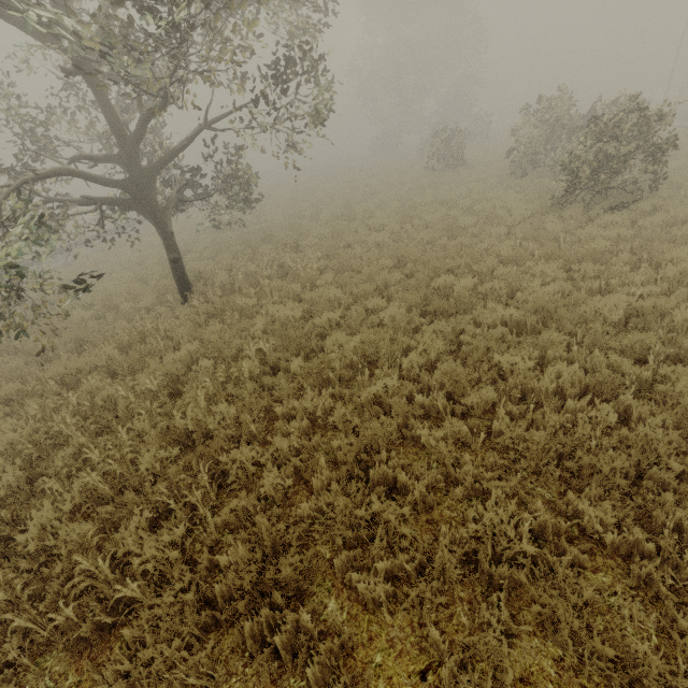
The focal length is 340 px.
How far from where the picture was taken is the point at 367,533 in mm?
3693

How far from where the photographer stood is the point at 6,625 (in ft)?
12.1

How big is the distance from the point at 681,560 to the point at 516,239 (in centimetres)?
844

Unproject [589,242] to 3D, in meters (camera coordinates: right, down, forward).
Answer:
(5.84, -2.42, 8.18)

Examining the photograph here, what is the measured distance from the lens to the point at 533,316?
244 inches

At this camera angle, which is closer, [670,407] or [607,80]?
[670,407]

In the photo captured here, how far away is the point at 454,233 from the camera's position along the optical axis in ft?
35.3

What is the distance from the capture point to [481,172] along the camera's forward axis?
756 inches

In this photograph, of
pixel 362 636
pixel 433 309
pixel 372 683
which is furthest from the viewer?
pixel 433 309

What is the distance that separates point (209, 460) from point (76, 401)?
12.5 ft

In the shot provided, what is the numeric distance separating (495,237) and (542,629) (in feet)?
31.6

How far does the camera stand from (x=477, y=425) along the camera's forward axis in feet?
15.9

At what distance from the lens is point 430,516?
3.87 metres

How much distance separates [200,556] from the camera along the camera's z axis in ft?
13.0

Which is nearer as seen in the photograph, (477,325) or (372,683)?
(372,683)

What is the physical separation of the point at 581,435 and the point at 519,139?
56.7 ft

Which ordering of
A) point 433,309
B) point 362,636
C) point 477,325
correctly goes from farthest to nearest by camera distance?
1. point 433,309
2. point 477,325
3. point 362,636

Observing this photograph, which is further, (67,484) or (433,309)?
(433,309)

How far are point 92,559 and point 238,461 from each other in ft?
5.41

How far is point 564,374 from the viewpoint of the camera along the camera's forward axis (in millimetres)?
4816

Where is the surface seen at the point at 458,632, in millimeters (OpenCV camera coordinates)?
(986, 2486, 2963)
